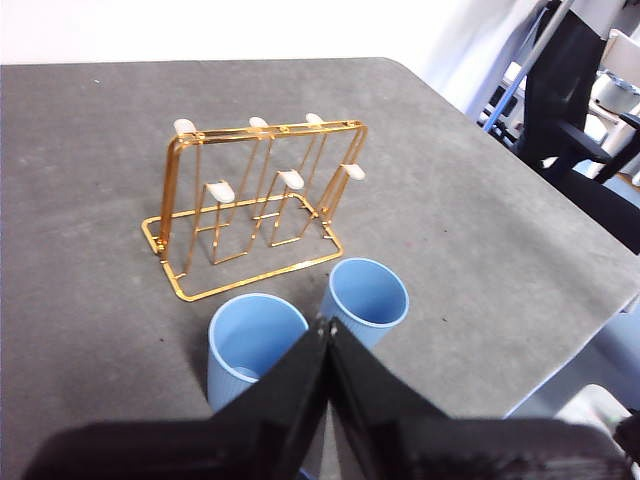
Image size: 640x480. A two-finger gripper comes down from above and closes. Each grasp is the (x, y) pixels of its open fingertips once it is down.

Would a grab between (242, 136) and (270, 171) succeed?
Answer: Yes

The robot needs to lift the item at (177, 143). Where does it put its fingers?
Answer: [[255, 142], [267, 162]]

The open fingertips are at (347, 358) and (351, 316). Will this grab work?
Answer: Yes

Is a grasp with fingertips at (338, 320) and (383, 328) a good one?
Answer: No

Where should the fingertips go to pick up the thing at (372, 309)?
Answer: [[322, 280], [399, 329]]

